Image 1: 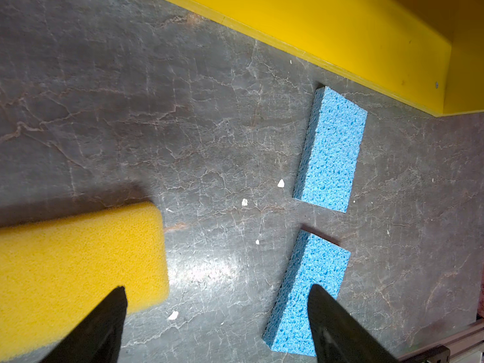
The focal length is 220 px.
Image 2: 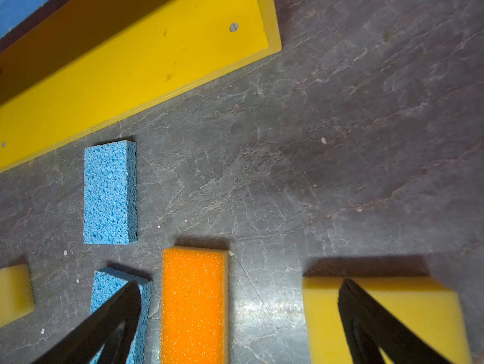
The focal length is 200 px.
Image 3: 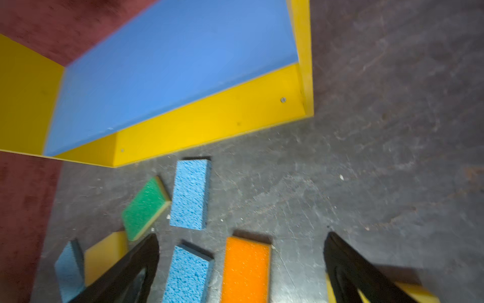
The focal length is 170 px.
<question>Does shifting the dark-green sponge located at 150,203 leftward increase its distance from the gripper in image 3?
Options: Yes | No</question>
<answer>Yes</answer>
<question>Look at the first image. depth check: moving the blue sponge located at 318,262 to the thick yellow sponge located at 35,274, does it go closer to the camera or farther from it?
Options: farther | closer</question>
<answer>closer</answer>
